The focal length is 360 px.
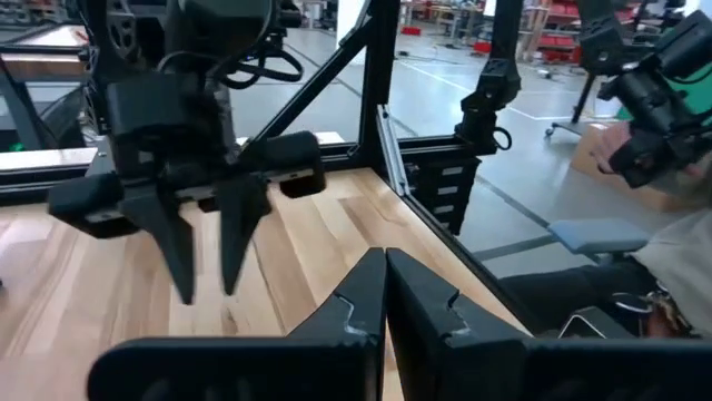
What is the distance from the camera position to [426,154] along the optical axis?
67.9 centimetres

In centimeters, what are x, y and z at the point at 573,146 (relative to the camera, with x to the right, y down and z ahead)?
(210.5, -55.5, 349.8)

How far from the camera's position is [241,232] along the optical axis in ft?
0.86

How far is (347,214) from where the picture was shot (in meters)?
0.51

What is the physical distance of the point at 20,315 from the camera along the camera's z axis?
32.0 cm

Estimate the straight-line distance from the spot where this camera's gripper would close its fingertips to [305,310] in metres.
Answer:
0.26

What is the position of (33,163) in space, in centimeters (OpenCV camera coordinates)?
(-48.9, -6.0, 53.7)

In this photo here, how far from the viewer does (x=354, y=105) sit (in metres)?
3.60

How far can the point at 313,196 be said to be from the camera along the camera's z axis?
0.54m

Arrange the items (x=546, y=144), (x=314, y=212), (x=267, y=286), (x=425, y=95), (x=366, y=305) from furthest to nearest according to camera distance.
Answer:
(x=425, y=95)
(x=546, y=144)
(x=314, y=212)
(x=267, y=286)
(x=366, y=305)

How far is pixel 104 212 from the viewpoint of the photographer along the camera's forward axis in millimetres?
252

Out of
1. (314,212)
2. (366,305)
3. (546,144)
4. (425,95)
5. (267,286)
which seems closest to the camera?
(366,305)

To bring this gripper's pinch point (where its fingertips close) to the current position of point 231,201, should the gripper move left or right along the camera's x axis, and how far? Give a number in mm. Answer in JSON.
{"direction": "left", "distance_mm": 100}

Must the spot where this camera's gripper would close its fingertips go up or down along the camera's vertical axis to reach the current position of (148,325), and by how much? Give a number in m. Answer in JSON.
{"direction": "down", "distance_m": 0.091}

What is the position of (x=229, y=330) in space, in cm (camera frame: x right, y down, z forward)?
(-11.6, 11.5, 32.4)

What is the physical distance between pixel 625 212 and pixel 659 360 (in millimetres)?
2995

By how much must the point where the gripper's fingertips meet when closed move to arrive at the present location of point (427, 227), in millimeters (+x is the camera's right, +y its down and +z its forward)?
(85, 14, 385)

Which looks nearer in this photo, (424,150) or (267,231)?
(267,231)

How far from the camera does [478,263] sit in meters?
0.43

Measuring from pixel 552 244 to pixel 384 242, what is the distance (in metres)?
1.90

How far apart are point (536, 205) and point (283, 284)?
7.891 ft

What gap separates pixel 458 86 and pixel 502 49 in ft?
13.23

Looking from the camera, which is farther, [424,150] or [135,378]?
[424,150]

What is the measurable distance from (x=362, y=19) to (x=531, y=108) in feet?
13.63

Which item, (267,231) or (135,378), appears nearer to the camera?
(135,378)

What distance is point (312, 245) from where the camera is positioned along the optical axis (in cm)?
44.1

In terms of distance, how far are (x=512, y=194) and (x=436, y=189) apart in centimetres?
202.6
